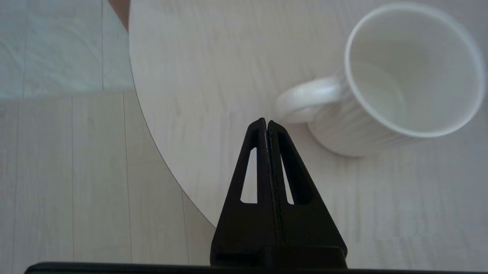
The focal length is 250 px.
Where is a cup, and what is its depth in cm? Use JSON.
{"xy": [402, 97], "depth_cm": 20.7}
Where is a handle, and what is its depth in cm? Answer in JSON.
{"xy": [315, 93], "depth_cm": 16.0}
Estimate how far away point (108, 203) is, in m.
0.879
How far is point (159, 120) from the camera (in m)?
0.222
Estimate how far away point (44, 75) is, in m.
0.912
